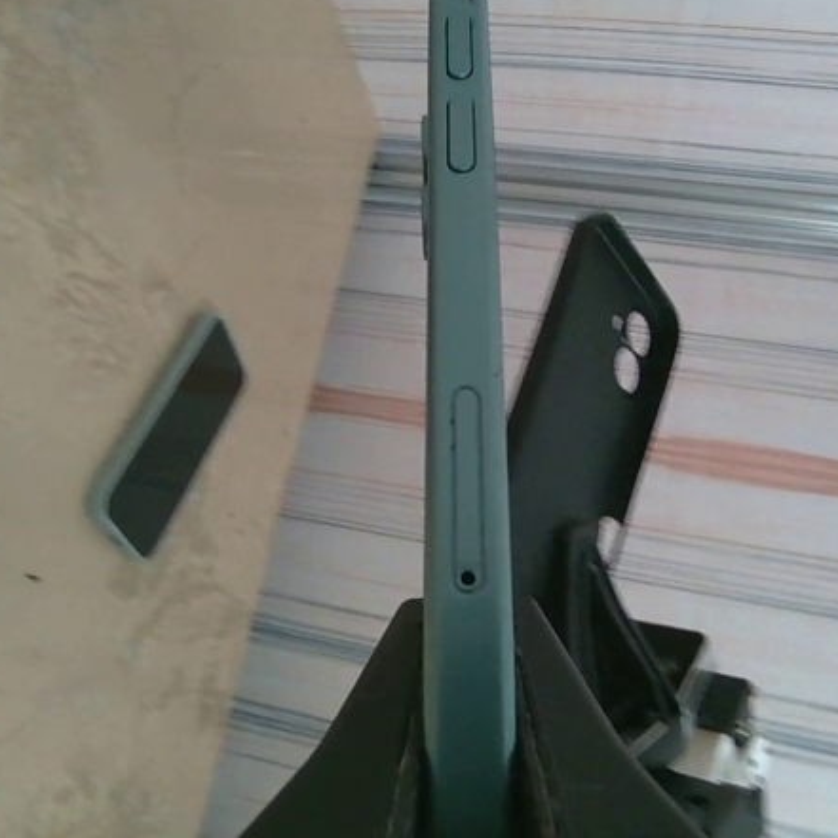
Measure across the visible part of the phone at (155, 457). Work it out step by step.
Physical span ~ 14.7 cm
Opposite edges: (113, 538), (225, 329)
Apparent span = sqrt((225 - 113)**2 + (538 - 329)**2) = 237 px
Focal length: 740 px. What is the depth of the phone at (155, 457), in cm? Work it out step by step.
Distance = focal length * physical span / apparent span = 740 * 14.7 / 237 = 45.9 cm
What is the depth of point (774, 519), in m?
0.656
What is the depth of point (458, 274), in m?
0.083
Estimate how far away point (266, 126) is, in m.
0.524
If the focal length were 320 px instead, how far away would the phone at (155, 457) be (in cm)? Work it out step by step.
Distance = focal length * physical span / apparent span = 320 * 14.7 / 237 = 19.8 cm
